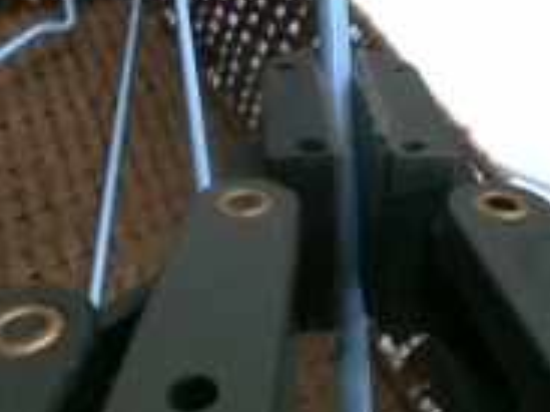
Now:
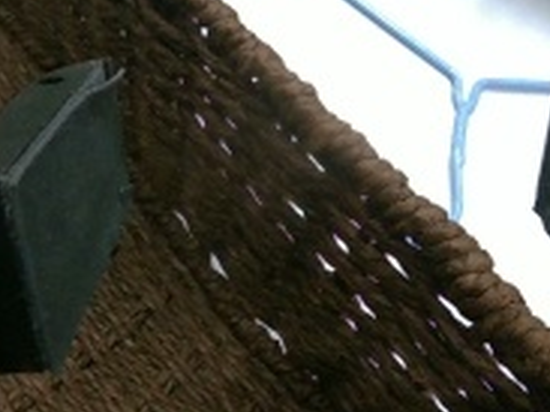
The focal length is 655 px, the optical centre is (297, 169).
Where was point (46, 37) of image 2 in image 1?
hidden
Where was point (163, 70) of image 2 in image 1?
hidden
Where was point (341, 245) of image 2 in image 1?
hidden
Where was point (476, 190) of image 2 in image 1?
out of view
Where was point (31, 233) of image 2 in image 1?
on the gripper
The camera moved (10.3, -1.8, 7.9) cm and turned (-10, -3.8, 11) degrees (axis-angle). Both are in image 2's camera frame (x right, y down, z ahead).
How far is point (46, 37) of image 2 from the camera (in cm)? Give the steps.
Same point in image 1: hidden, so can't triangulate
Depth by eye ≈ 24.7 cm
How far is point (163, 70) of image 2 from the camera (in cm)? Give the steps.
Same point in image 1: hidden, so can't triangulate
Depth by eye ≈ 18.0 cm
